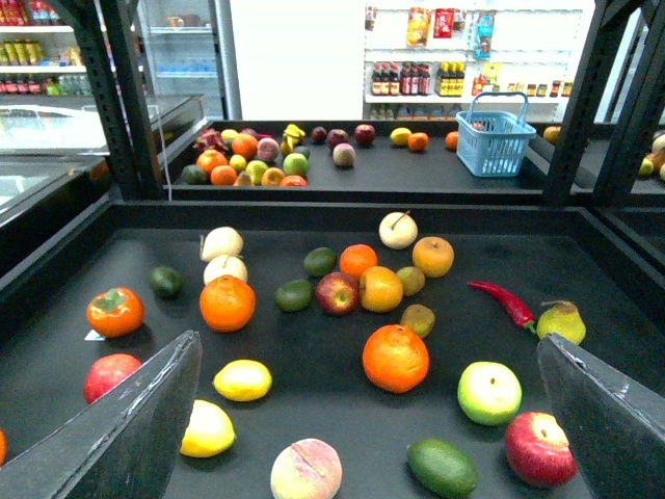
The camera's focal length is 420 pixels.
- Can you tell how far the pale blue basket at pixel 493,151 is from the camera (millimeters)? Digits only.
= 1288
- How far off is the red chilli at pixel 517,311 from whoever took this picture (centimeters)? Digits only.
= 73.0
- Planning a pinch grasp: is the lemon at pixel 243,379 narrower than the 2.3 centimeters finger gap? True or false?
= False
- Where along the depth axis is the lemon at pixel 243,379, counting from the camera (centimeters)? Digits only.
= 58.5
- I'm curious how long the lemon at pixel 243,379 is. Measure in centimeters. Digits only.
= 8.3
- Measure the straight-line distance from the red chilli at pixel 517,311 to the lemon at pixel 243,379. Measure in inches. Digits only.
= 19.0
